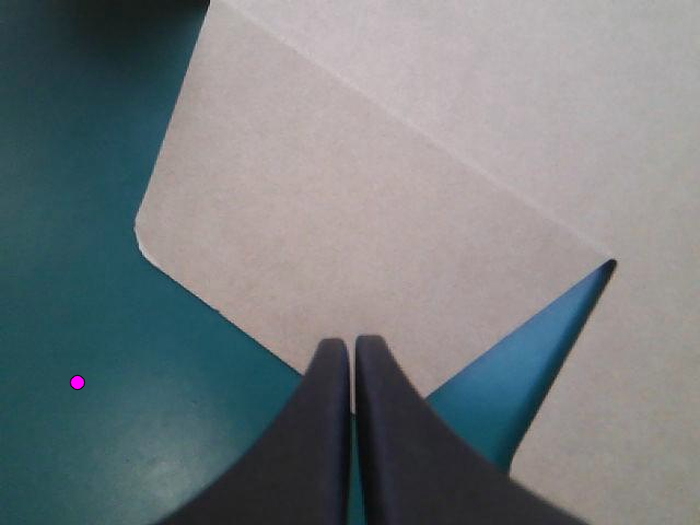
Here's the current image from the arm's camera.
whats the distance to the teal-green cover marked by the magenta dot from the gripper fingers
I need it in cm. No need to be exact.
12 centimeters
